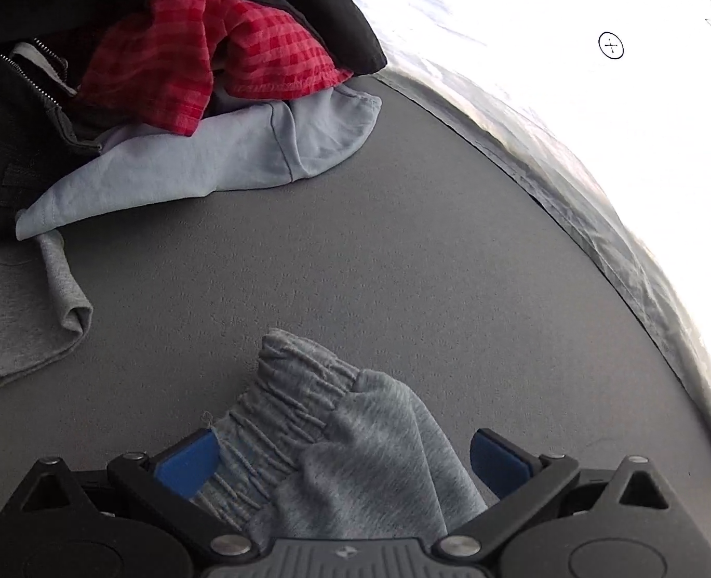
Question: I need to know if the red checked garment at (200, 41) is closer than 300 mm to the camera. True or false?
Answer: true

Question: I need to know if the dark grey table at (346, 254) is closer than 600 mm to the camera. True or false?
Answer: true

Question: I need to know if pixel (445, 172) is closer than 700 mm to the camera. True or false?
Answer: true

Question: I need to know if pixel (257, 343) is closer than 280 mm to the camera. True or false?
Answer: true

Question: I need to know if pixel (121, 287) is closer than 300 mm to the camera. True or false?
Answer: true

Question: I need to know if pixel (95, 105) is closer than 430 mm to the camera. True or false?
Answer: true

